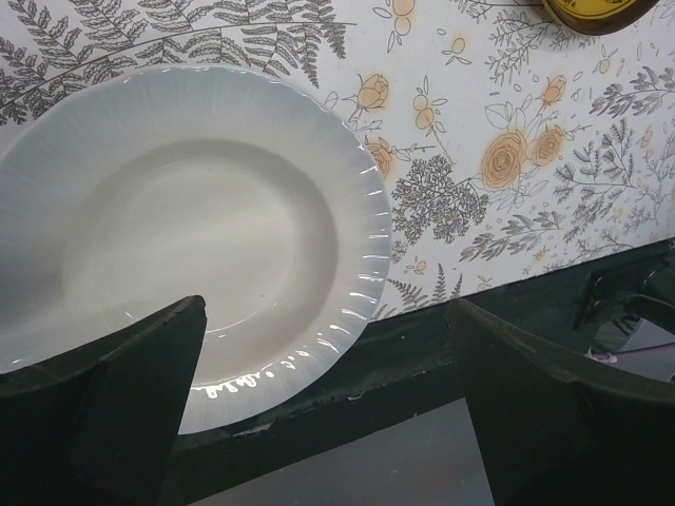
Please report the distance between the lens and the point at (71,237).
It's roughly 16 centimeters from the lens.
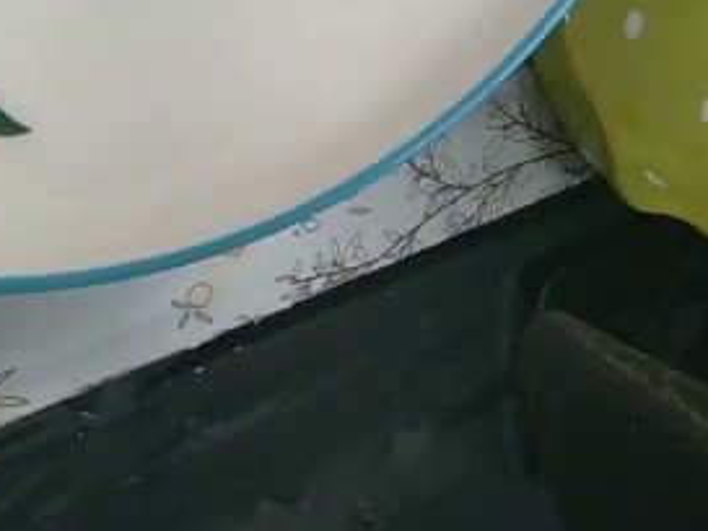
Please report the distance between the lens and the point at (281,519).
It's roughly 24 centimeters from the lens.
